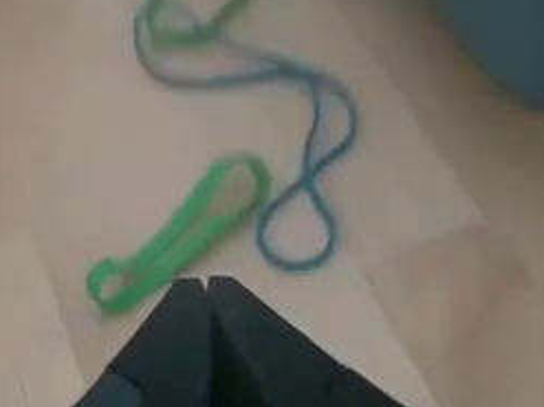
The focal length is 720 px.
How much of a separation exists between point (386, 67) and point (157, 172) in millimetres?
98

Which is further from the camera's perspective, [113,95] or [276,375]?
[113,95]

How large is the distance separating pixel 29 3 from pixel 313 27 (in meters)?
0.119

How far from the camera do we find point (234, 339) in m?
0.085

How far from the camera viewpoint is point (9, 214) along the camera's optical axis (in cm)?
23.6

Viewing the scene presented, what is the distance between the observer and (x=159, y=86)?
27.0 cm

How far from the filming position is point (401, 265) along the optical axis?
0.789 ft

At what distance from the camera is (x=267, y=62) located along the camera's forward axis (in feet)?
0.923

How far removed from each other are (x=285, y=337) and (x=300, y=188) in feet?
0.550

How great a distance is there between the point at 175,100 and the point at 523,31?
0.118 meters

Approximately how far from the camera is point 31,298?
22.1cm

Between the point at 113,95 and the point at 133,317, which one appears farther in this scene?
the point at 113,95

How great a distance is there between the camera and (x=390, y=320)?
230mm

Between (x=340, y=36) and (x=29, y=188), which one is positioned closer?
(x=29, y=188)

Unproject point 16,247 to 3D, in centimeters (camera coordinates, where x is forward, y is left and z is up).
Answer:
(22.9, 8.6, -1.5)

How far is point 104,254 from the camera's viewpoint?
232mm

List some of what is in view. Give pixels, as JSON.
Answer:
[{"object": "green band", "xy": [179, 229]}]

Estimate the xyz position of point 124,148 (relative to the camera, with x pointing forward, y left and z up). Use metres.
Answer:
(0.254, 0.054, 0.020)
